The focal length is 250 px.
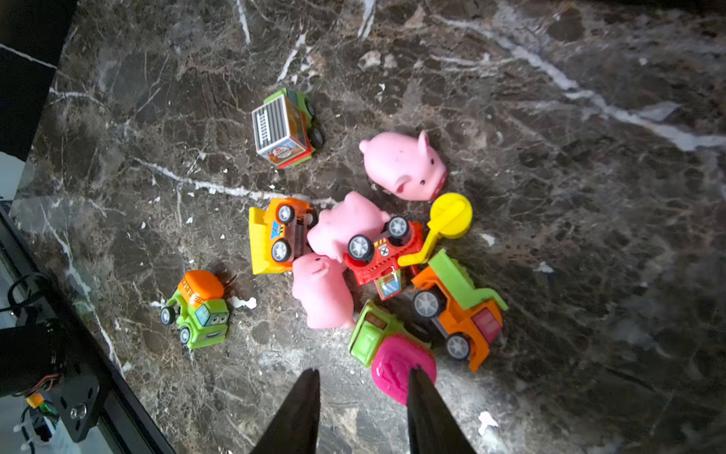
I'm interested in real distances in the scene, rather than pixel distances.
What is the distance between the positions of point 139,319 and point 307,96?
254 mm

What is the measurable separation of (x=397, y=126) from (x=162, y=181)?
24.0cm

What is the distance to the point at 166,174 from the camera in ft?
0.83

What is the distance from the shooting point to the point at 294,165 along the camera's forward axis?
0.638 ft

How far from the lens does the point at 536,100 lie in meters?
0.14

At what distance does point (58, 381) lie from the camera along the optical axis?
271mm

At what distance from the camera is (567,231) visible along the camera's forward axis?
0.13 meters

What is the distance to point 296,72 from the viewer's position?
7.94 inches

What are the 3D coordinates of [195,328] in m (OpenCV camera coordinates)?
(-0.117, 0.063, 0.181)

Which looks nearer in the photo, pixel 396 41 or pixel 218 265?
pixel 396 41

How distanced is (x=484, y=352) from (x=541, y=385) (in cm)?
4.3

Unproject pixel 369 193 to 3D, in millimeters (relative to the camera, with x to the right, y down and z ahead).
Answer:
(7, -25, 169)

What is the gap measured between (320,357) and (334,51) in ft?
0.68

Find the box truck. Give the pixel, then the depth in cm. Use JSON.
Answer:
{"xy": [285, 127], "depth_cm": 15.3}

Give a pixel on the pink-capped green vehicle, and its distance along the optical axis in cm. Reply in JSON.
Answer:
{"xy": [387, 355], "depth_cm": 12.2}

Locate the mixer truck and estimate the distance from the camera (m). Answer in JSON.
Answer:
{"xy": [200, 310], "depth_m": 0.185}

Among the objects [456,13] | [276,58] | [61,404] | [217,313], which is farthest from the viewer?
[61,404]

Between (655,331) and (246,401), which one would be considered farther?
(246,401)

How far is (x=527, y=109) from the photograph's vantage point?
0.14 m

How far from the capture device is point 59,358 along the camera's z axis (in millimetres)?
273
